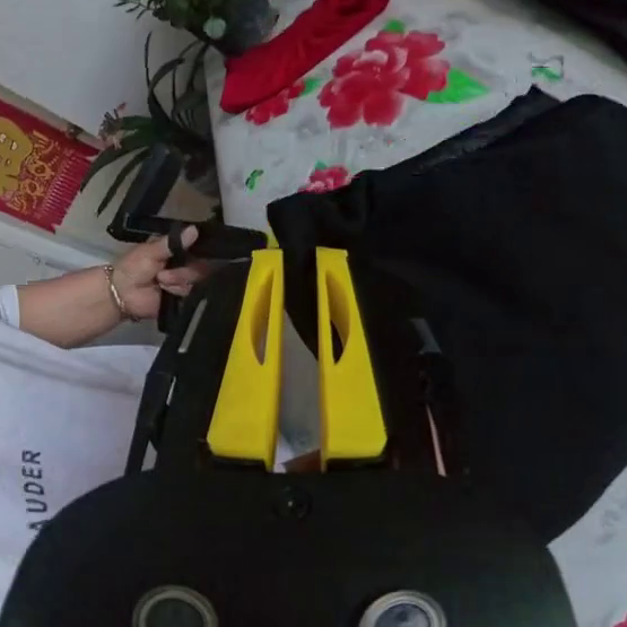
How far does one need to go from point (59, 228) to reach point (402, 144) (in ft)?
5.500

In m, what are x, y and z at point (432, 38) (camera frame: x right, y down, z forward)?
(0.165, -0.339, 0.291)

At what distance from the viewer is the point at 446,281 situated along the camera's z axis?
0.756 feet

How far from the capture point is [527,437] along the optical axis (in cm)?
17.9

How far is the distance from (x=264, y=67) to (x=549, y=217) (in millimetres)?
511

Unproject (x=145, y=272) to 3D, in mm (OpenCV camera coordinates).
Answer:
(-155, -34, 263)

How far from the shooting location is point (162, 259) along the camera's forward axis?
0.831 feet

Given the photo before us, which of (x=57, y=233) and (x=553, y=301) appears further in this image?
(x=57, y=233)

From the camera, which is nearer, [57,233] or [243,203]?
[243,203]

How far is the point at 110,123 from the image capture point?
74.9cm

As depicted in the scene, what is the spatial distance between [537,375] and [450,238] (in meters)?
0.119

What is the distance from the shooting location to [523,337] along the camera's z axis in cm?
19.3

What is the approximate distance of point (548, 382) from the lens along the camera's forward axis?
0.589 feet

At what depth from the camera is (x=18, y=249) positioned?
1.124m

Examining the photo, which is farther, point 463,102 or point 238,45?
point 238,45

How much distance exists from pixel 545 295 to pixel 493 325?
0.139 feet

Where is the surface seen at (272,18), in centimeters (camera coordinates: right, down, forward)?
(-7.1, -60.1, 46.3)

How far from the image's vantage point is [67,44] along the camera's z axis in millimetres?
529

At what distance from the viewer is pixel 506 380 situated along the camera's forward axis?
7.63 inches

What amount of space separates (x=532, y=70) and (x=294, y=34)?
1.394 feet

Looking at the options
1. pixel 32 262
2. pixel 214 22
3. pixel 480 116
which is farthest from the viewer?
pixel 32 262

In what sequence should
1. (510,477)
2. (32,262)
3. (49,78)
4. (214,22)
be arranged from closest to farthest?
1. (510,477)
2. (214,22)
3. (49,78)
4. (32,262)

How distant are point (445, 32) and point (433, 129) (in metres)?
0.171
